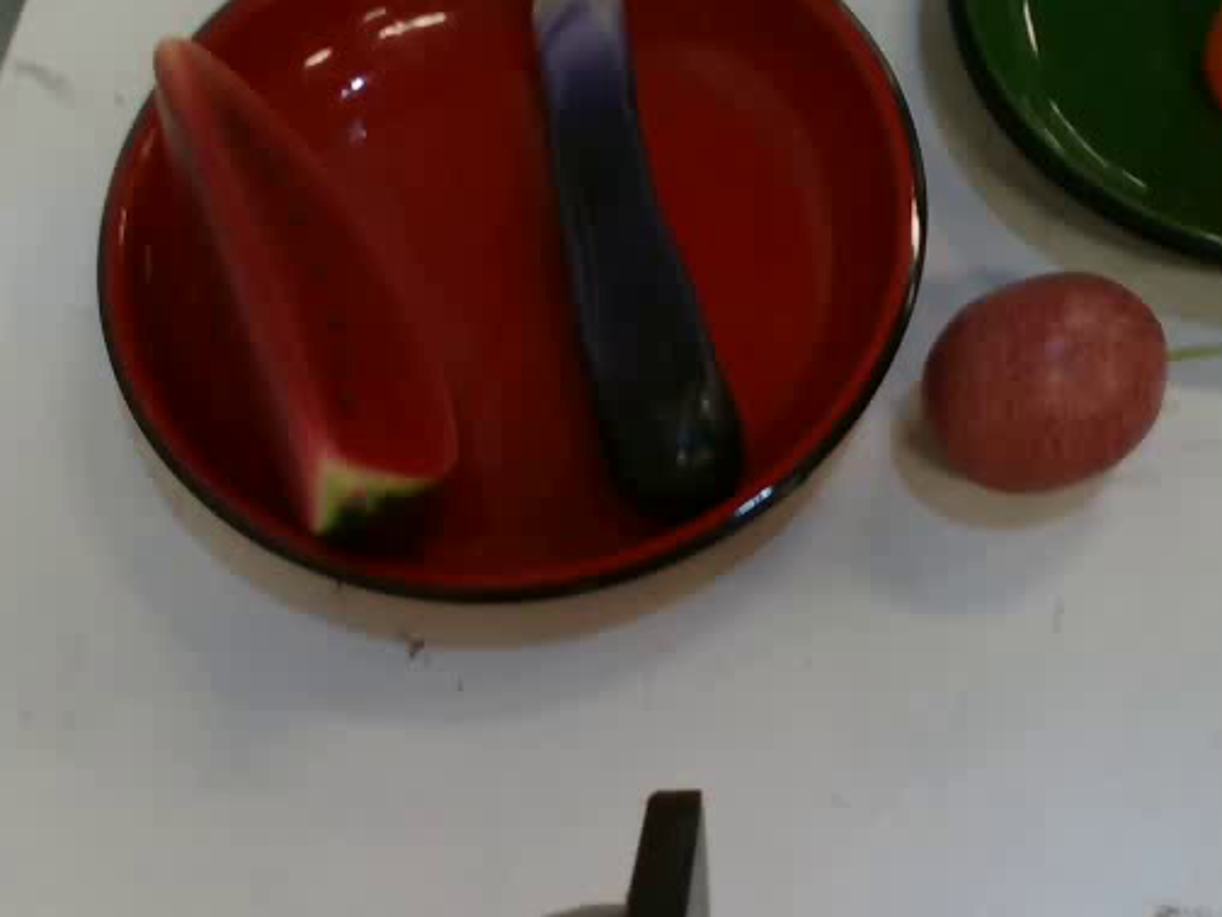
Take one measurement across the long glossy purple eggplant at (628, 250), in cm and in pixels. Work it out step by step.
Physical span ≈ 3.1 cm
Endpoints: (570, 267), (673, 238)
Apparent span = √((673 − 570)² + (267 − 238)²) = 107 px
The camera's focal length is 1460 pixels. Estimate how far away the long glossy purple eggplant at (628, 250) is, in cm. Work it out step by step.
Depth = focal length × physical span / apparent span = 1460 × 3.1 / 107 = 42.3 cm
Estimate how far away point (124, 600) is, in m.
0.43
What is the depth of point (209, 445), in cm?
42.4
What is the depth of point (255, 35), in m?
0.47
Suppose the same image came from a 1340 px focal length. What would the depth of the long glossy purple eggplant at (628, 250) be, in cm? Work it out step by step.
Depth = focal length × physical span / apparent span = 1340 × 3.1 / 107 = 38.8 cm
